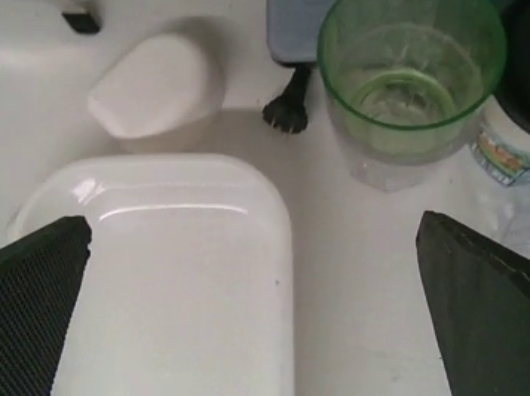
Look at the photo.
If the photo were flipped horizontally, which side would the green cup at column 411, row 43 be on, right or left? Left.
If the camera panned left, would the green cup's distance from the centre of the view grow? Yes.
